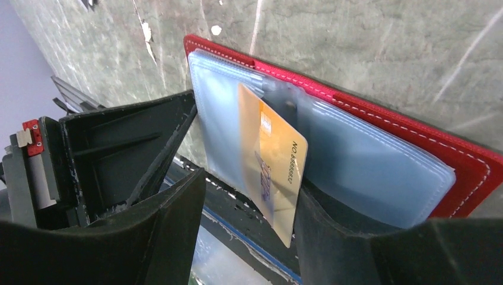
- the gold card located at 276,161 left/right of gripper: right
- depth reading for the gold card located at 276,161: 125 millimetres
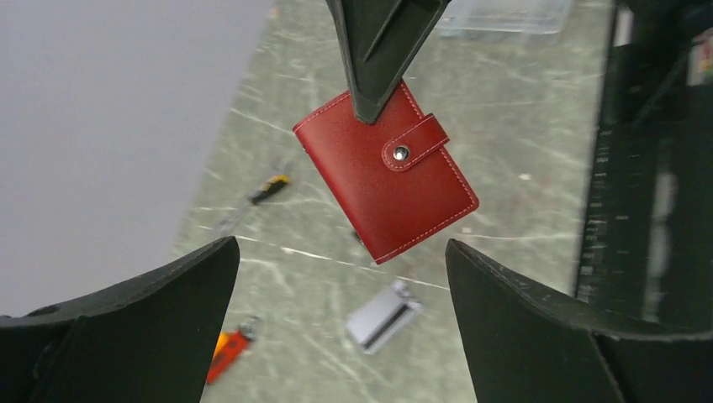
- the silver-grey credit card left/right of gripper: right
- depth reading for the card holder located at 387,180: 225 millimetres
